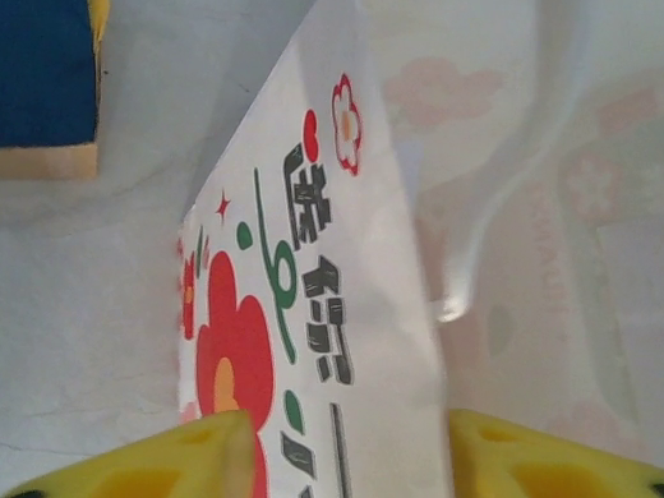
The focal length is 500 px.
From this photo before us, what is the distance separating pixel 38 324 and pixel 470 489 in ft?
0.91

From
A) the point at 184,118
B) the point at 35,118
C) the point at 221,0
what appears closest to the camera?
the point at 35,118

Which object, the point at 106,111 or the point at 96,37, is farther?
the point at 106,111

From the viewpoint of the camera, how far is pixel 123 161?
312mm

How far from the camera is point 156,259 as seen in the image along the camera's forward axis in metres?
0.31

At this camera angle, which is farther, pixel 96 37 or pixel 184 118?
pixel 184 118

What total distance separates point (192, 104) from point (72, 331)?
0.532 ft

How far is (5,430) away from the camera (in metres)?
0.26

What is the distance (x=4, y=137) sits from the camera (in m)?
0.25

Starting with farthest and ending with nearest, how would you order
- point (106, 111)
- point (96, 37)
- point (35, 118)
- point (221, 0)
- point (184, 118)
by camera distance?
point (221, 0) → point (184, 118) → point (106, 111) → point (96, 37) → point (35, 118)

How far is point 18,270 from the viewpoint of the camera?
0.915ft

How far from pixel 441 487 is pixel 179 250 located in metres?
0.27

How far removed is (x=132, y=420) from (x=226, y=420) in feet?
0.78

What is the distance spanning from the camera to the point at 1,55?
0.26 metres

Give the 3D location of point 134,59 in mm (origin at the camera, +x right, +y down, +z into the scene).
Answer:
(-128, -124, 326)

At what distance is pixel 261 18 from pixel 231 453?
1.175 feet

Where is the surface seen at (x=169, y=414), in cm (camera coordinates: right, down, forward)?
(-9.6, 9.8, 29.8)

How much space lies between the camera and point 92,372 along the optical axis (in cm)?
28.5

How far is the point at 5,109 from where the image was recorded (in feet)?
0.83

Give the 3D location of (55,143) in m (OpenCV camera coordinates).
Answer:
(-0.139, -0.053, 0.253)

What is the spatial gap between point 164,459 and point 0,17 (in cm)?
28.6

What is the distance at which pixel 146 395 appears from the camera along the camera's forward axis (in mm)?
295

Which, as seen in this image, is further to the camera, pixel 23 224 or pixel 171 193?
pixel 171 193
